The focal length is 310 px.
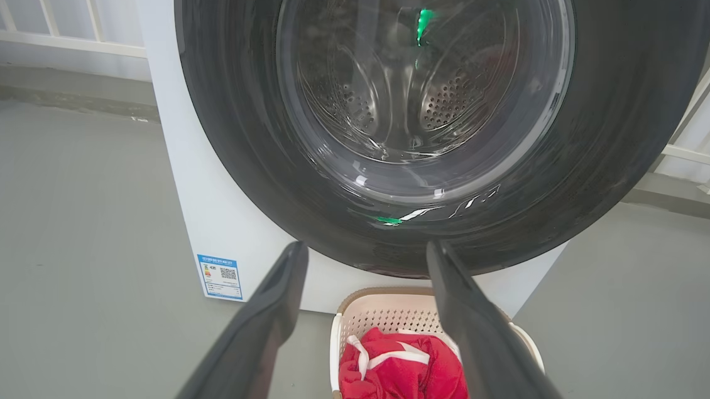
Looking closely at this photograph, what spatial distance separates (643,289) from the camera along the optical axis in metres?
0.788

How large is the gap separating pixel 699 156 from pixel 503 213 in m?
1.464

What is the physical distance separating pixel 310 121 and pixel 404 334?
399 mm

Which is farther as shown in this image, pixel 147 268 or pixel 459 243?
pixel 147 268

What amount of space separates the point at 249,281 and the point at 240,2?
1.460ft

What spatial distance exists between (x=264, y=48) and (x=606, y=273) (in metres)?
1.025

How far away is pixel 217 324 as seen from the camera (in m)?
0.579

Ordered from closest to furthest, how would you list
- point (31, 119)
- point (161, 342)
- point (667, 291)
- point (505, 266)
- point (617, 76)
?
1. point (617, 76)
2. point (505, 266)
3. point (161, 342)
4. point (667, 291)
5. point (31, 119)

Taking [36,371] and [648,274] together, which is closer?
[36,371]

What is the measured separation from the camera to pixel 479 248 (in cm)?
40.9

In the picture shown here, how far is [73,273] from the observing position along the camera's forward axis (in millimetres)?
632

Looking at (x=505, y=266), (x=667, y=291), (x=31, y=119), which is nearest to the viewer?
(x=505, y=266)

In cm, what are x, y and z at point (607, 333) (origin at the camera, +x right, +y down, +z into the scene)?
(57.7, 30.7, 65.8)

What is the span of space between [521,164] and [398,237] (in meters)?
0.183

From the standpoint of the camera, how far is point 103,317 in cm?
56.6

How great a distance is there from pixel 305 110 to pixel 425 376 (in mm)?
418

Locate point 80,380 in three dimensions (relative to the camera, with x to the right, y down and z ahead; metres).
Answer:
(-0.435, 0.287, 0.476)

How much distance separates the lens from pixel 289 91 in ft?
1.253

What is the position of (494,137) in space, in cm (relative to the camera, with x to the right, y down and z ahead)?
(18.2, -8.2, 39.1)

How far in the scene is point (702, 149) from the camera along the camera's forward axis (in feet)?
3.783

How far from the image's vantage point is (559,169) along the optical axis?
1.143 feet

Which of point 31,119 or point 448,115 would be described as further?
point 31,119

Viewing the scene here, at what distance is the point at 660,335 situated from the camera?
2.179 ft
